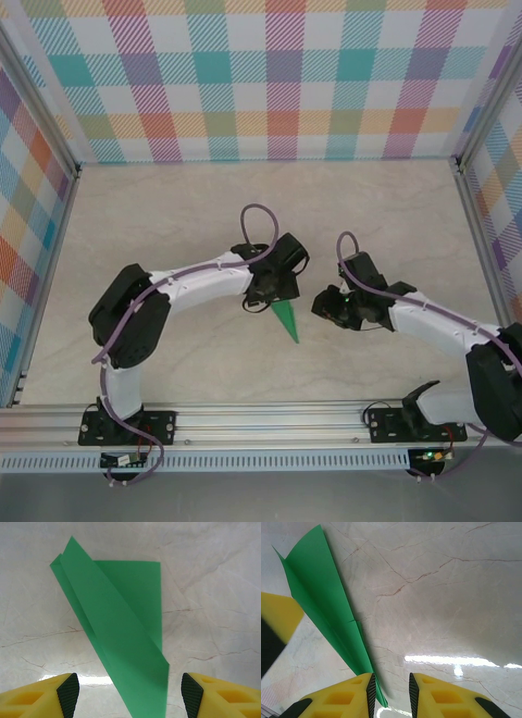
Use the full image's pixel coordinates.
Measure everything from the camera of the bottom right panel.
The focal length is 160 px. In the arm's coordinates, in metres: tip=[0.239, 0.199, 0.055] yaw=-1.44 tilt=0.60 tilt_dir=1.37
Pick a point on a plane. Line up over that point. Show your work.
Plane: pixel (322, 603)
Where the gripper would land: (423, 650)
Error right in the image ~ -0.123 m
Error up in the image ~ 0.029 m
Image right, in the arm's axes = (cos(yaw), sin(yaw)) = (cos(-1.44), sin(-1.44)) = (0.130, -0.991)
Image up, in the arm's axes = (-sin(yaw), cos(yaw)) = (0.991, 0.130)
Move = error right * image right + error up * image up = -0.123 * (0.130, -0.991) + 0.029 * (0.991, 0.130) = (0.013, 0.126) m
Target = tip + move = (0.239, 0.199) + (0.013, 0.126) = (0.252, 0.325) m
Length of the move = sqrt(0.013**2 + 0.126**2) = 0.127 m
Lined up before the move (within 0.02 m)? 0.127 >= 0.02, so no
